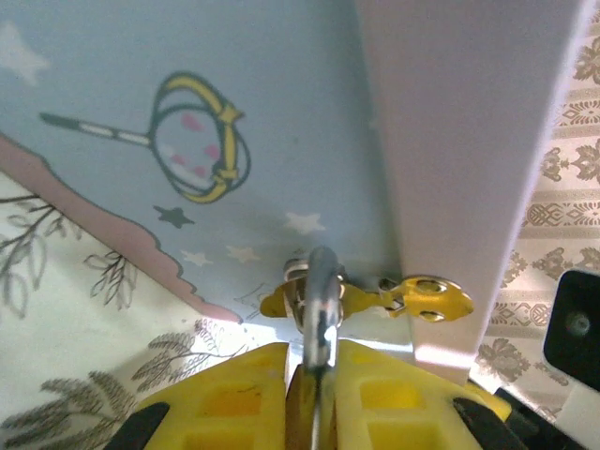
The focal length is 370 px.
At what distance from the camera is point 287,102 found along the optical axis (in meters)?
0.04

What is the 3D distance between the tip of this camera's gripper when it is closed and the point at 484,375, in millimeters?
536

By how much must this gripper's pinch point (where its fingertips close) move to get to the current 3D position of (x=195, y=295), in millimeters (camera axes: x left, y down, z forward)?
(30, -16, 3)

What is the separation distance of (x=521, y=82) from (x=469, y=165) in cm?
1.1

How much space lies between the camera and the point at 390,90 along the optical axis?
0.04m

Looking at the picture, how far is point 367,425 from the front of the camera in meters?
0.06

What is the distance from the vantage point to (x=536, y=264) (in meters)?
0.51

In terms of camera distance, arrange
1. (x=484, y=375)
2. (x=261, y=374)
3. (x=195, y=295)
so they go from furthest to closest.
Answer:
(x=484, y=375) > (x=195, y=295) > (x=261, y=374)

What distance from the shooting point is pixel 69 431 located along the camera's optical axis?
2.68 inches

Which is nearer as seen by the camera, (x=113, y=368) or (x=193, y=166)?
(x=193, y=166)

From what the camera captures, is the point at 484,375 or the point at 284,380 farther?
the point at 484,375

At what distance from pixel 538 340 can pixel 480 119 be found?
1.922 ft

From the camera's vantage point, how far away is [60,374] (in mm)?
67

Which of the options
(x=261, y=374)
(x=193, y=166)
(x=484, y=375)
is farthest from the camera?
(x=484, y=375)

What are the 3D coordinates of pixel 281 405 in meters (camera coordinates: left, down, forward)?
(0.004, 0.032, 0.064)

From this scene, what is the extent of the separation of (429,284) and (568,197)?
1.836ft

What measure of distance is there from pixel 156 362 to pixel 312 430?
1.77 inches

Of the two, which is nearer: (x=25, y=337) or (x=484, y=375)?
(x=25, y=337)

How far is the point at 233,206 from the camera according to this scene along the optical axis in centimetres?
6.0

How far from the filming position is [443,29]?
32 mm

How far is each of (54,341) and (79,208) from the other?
2.5 cm

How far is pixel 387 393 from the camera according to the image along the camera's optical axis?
71mm

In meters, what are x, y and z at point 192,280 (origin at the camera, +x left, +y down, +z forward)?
(0.027, 0.013, 0.089)

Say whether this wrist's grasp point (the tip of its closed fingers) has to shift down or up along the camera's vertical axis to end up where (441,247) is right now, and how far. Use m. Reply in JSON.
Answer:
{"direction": "up", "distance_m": 0.031}

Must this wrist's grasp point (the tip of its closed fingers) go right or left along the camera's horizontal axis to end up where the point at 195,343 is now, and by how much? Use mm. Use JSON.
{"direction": "left", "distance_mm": 33}

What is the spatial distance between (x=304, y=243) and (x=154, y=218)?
2.8 cm

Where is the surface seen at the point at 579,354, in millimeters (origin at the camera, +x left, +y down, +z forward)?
(-106, 49, 138)
